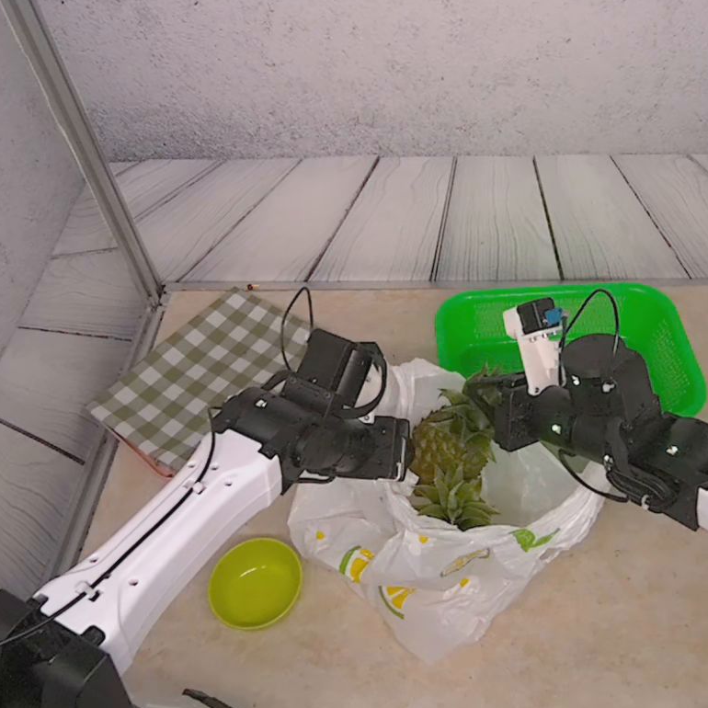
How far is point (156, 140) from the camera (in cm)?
105.6
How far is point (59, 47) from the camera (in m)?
0.939
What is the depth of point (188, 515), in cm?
49.0
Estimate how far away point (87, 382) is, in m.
1.073
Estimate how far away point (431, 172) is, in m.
1.100
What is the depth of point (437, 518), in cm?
73.2
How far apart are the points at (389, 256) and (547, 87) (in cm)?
40.3
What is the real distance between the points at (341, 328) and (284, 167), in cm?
27.7
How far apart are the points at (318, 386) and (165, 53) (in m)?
0.602
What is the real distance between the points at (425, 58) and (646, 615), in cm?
79.2
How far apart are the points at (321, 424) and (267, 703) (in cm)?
42.2
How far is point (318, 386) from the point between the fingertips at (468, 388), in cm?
20.2
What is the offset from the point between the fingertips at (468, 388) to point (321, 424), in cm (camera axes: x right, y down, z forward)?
-13.2, 1.7, -17.6
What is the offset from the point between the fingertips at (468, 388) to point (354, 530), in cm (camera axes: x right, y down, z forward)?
-13.4, 17.3, 5.6
